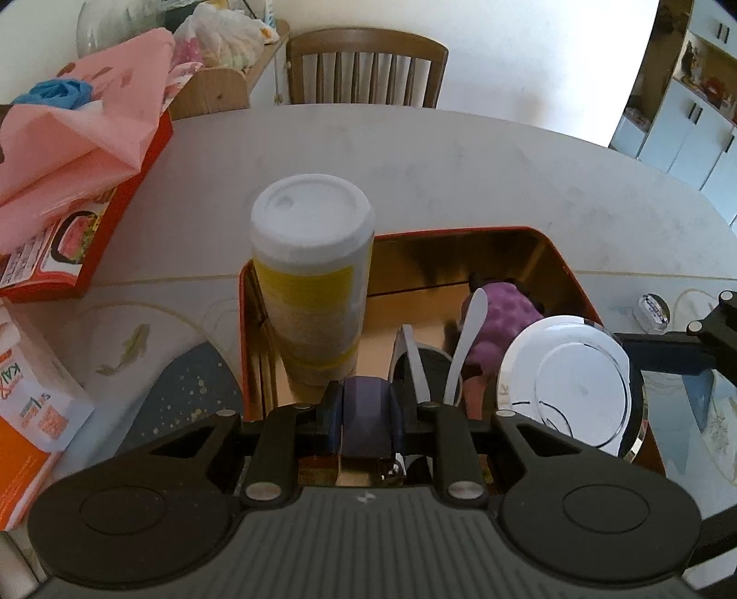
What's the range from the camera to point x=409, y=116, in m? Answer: Around 0.410 m.
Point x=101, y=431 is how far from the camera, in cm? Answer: Around 16.2 cm.
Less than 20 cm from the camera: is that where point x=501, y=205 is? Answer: No.
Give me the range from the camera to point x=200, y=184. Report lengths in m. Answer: Around 0.303 m.
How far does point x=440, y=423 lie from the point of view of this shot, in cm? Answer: Around 9.0 cm.
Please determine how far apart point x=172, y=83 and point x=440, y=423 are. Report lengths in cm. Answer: Around 32.7 cm.
